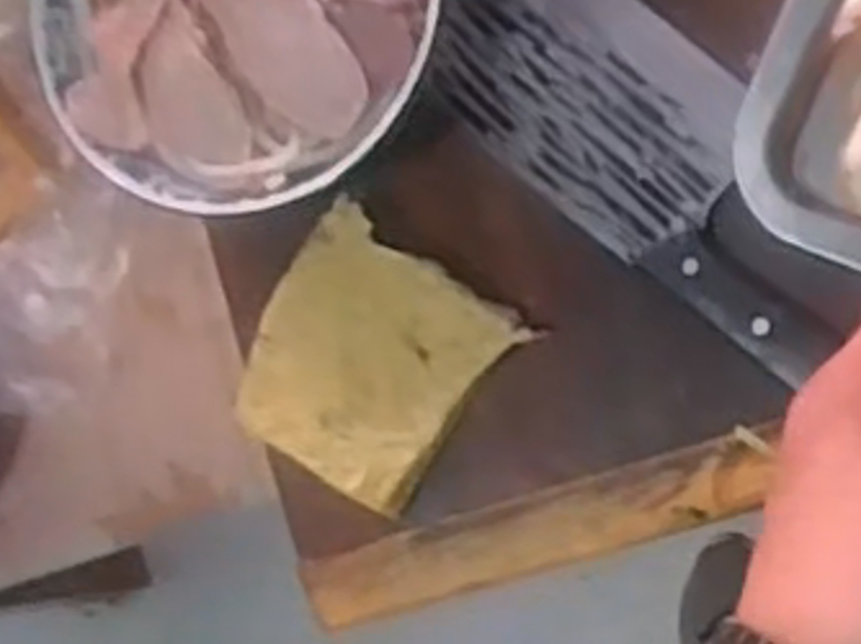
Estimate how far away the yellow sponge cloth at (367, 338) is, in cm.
70.7
